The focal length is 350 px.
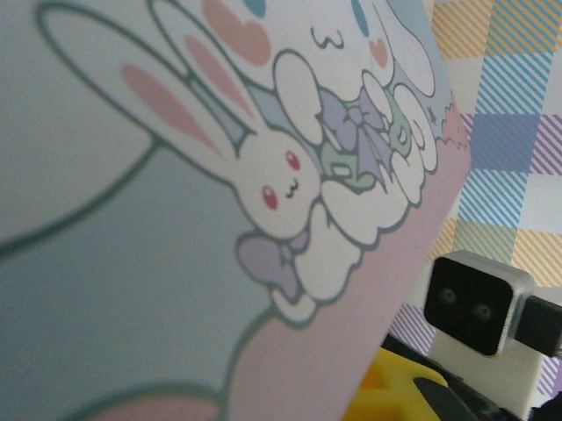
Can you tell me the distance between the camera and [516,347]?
6.43 inches

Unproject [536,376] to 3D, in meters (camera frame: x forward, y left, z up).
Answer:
(0.162, -0.123, -0.078)

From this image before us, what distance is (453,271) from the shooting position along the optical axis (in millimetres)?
176

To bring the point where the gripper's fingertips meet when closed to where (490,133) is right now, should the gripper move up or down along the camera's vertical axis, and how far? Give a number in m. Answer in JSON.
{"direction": "up", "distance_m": 0.161}

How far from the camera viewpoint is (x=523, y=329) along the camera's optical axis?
0.160 metres

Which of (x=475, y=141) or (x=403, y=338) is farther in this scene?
(x=403, y=338)

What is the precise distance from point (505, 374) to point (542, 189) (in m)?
0.473

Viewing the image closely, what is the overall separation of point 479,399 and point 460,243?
1.581 ft

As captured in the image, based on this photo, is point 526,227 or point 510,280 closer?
point 510,280

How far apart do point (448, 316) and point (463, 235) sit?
1.536 feet

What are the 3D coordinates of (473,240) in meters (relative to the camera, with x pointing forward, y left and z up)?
(0.579, -0.334, -0.049)

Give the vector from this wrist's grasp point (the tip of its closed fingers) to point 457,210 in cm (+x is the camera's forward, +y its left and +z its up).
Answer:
(49.4, -31.1, 3.8)

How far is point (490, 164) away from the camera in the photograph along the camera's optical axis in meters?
0.554

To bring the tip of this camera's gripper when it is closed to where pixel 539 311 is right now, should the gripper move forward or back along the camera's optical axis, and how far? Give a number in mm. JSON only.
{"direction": "forward", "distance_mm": 62}

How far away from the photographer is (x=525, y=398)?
0.538ft

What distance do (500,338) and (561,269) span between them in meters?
0.486

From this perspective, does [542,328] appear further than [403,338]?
No

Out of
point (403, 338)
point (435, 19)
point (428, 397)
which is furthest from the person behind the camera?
point (403, 338)

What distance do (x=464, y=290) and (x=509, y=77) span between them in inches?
19.96

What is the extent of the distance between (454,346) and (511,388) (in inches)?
1.15

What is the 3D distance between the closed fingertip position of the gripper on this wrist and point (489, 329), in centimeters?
12.7

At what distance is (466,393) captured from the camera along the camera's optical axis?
6.56 inches

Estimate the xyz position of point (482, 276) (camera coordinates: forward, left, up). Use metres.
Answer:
(0.166, -0.100, -0.032)

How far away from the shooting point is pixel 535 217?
529 millimetres

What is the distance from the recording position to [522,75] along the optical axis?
51.7cm

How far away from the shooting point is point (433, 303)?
0.186 m

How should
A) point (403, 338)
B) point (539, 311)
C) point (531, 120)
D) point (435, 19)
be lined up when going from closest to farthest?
point (539, 311) → point (531, 120) → point (435, 19) → point (403, 338)
